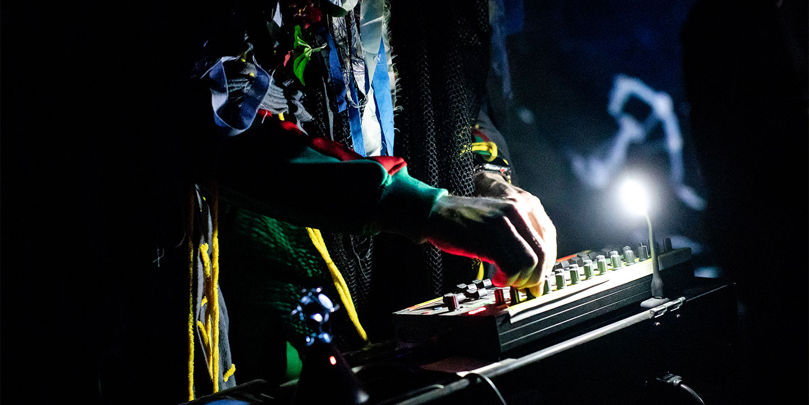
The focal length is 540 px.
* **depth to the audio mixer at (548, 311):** 22.0 inches.
